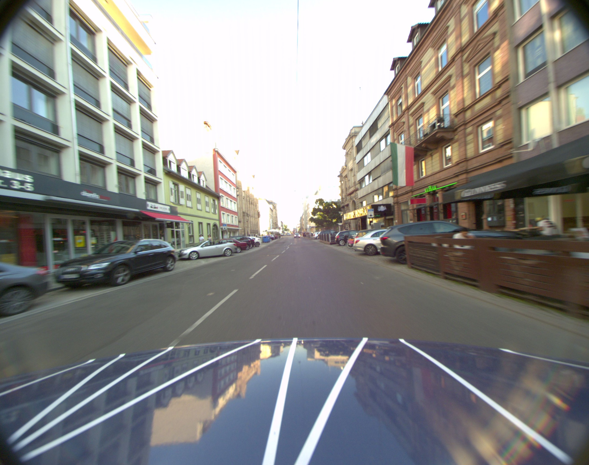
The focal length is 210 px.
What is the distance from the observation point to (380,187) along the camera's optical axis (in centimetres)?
2611

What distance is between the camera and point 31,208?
9.34 metres

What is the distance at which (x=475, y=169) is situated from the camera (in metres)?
12.5

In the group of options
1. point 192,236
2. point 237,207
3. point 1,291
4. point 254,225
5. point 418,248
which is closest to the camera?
point 1,291

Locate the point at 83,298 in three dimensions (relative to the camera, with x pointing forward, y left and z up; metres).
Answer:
(6.57, 6.73, -2.01)

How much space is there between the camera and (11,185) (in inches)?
313

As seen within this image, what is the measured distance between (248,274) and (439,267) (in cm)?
676

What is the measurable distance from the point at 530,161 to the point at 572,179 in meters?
9.42

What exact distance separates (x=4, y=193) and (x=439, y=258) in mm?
15111

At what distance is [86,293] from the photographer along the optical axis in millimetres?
7132

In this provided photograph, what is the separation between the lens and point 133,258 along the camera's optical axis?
8.18 m

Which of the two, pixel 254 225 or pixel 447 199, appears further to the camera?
pixel 254 225

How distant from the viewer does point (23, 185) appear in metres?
8.23

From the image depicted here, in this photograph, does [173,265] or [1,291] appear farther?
[173,265]

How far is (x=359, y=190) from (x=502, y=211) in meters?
23.8

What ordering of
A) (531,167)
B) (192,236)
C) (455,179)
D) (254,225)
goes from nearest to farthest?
1. (531,167)
2. (455,179)
3. (192,236)
4. (254,225)

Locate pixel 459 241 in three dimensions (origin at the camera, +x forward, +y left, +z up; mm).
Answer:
(6033, -4780, -184)

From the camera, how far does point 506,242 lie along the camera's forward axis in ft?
22.4

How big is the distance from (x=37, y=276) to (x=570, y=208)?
20.8m

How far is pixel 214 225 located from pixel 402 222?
25995 millimetres

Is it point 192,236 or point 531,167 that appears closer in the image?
point 531,167

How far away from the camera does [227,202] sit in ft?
125

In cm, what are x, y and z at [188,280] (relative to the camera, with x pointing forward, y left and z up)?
(855, 443, -188)
